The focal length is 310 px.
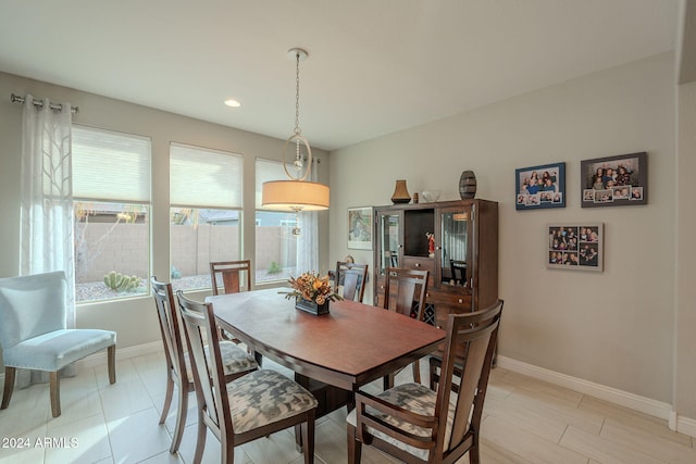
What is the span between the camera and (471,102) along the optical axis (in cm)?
328

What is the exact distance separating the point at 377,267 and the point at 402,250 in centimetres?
42

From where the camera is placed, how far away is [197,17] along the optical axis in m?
2.01

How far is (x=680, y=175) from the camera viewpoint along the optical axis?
216 cm

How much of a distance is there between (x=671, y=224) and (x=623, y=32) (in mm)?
1440

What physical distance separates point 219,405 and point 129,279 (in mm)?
2695

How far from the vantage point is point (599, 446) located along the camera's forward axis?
2029 mm

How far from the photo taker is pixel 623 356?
2525 millimetres

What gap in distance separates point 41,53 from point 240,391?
3.03m

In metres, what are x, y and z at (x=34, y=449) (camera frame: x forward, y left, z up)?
(1.95, 1.98, -1.38)

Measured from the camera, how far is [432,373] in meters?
1.92

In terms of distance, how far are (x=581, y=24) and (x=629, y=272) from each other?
1.91 metres

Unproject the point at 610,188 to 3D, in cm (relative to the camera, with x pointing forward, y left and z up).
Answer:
(256, -218, 36)

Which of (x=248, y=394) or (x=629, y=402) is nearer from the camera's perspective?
(x=248, y=394)

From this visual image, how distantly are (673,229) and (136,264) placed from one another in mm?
4967

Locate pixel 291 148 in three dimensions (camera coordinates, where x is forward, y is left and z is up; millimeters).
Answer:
(4703, 853, 1275)

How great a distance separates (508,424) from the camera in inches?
89.1

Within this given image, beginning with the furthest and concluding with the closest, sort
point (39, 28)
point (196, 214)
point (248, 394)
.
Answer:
point (196, 214), point (39, 28), point (248, 394)

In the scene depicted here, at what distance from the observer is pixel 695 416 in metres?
2.11

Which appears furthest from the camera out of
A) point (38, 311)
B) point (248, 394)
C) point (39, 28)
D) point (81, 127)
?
point (81, 127)

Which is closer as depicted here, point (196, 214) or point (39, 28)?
point (39, 28)

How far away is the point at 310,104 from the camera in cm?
337
